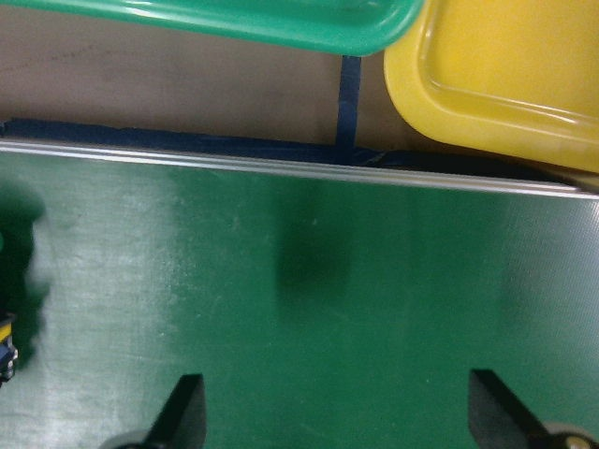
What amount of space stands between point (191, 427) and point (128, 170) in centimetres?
9.3

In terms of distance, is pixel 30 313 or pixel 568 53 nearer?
pixel 30 313

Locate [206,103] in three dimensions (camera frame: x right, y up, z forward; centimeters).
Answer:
(-4.8, 6.1, 22.0)

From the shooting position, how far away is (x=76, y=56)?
214 mm

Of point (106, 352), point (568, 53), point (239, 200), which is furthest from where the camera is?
point (568, 53)

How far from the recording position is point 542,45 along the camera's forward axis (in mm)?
209

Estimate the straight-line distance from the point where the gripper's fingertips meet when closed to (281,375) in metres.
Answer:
0.035

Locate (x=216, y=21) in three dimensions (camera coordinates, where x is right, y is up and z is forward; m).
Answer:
(-0.035, 0.084, 0.180)

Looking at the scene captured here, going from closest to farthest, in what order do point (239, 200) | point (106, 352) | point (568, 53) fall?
1. point (239, 200)
2. point (106, 352)
3. point (568, 53)

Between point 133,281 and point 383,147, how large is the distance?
0.136 m

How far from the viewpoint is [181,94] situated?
21.9cm

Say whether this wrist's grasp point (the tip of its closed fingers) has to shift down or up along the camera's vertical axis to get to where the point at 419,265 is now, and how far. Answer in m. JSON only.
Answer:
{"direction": "up", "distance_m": 0.042}

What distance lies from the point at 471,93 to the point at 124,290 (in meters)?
0.184

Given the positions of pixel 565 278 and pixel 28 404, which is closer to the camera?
pixel 565 278

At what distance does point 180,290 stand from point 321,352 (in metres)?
0.064

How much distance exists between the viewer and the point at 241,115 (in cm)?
22.2

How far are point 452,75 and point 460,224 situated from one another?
0.283 ft

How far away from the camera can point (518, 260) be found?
17.2cm

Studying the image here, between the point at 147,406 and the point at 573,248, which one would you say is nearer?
the point at 573,248

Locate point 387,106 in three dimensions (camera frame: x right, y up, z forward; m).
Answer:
(0.043, 0.060, 0.219)

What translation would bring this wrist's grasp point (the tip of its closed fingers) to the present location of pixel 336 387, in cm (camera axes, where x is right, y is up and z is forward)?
(0.3, -1.3, 2.9)

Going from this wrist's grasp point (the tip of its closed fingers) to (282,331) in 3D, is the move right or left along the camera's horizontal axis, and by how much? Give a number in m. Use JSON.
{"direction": "left", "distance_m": 0.020}

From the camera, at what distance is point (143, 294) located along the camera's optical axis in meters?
0.178

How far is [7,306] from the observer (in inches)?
7.10

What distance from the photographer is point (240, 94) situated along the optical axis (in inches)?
8.62

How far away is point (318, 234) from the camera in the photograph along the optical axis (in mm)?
169

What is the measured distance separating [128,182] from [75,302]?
0.058m
